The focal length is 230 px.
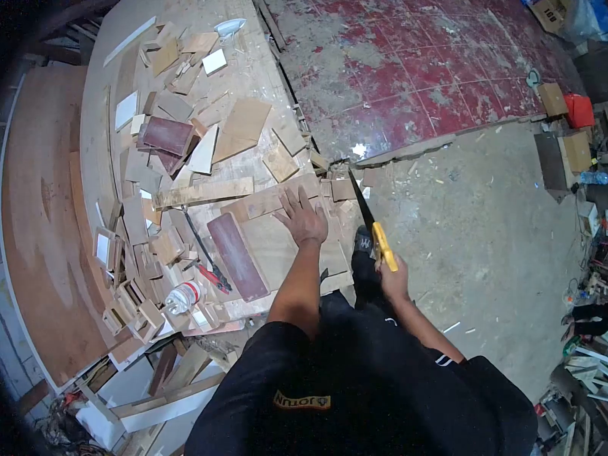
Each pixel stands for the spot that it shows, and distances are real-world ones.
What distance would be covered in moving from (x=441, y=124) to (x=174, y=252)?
1.420m

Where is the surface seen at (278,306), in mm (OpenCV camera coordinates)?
(-44, 129, 373)

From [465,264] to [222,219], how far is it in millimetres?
1512

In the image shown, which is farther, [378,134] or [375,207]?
[375,207]

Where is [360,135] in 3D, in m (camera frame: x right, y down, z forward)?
(0.293, -0.503, 1.163)

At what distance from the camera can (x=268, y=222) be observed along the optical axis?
2.200 feet

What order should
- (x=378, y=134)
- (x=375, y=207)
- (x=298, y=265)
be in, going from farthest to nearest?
(x=375, y=207) → (x=378, y=134) → (x=298, y=265)

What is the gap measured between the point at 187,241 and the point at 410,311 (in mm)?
706

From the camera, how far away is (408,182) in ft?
4.196

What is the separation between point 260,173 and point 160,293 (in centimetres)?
62.4

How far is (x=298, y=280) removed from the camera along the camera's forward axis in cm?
44.3

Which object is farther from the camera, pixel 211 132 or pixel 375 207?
pixel 375 207

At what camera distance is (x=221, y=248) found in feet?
2.256

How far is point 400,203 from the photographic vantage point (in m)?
1.303

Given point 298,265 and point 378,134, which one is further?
point 378,134

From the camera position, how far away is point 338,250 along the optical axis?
0.670 m

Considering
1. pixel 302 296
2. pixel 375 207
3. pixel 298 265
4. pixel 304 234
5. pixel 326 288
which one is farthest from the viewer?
pixel 375 207

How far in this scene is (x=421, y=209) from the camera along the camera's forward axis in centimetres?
129.0

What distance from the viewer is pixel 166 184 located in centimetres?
73.4

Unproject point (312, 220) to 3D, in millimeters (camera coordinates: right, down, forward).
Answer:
(22, -21, 620)

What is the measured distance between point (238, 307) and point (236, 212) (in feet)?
1.070

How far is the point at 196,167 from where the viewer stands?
0.673m

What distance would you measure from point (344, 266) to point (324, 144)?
30.95 inches
